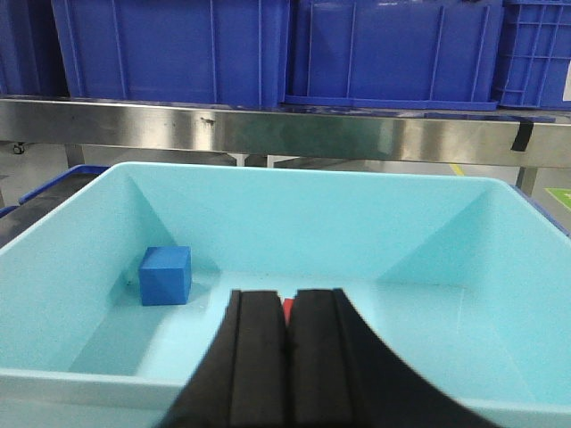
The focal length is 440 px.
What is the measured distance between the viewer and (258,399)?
0.238ft

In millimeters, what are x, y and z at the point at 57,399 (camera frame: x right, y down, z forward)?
(-87, 77, 169)

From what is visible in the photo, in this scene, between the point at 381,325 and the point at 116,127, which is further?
the point at 116,127

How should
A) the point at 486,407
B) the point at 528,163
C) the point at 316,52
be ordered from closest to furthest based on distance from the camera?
the point at 486,407 → the point at 528,163 → the point at 316,52

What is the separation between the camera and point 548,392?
264mm

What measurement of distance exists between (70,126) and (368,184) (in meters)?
0.44

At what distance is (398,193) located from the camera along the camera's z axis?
0.37m

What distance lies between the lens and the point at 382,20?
70.0 centimetres

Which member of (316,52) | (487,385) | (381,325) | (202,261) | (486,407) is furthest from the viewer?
(316,52)

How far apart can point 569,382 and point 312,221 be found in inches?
8.13

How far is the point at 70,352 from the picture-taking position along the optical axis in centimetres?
29.1

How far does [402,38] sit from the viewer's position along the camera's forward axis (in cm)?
70.6

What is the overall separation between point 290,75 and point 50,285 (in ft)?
1.81

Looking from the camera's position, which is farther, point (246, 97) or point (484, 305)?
point (246, 97)

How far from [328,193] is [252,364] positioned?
293mm

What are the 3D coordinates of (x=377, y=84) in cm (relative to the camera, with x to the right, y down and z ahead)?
(15.2, -18.9, 73.0)

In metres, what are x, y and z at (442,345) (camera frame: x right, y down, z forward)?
(0.114, 0.107, 0.321)

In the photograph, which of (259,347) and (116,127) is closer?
(259,347)

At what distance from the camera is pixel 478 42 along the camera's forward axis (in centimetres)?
70.4

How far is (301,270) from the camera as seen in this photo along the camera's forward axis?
396mm

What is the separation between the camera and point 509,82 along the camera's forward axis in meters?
0.74

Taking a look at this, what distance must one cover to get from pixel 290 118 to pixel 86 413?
45.2cm

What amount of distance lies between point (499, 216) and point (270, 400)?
322 millimetres
